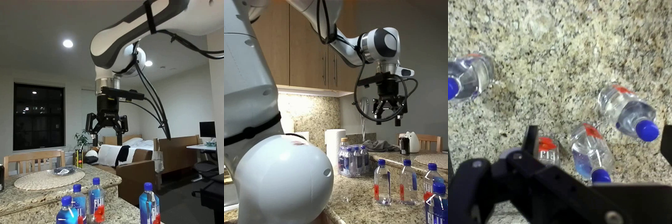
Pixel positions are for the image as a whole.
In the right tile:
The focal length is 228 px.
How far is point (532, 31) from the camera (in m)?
0.451
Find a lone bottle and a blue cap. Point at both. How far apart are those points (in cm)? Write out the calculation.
Lone bottle: at (466, 73), depth ≈ 33.2 cm
Blue cap: at (647, 131), depth ≈ 33.7 cm
Gap across the image ≈ 27.8 cm
Depth gap = 33.7 - 33.2 = 0.5 cm
Distance = sqrt(gap across the image^2 + depth gap^2) = sqrt(27.8^2 + 0.5^2) = 27.8 cm
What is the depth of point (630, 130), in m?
0.369
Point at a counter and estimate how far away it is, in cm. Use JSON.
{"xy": [551, 46], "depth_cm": 46.3}
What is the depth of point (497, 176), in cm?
11.0
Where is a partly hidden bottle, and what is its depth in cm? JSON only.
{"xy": [548, 155], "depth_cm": 44.2}
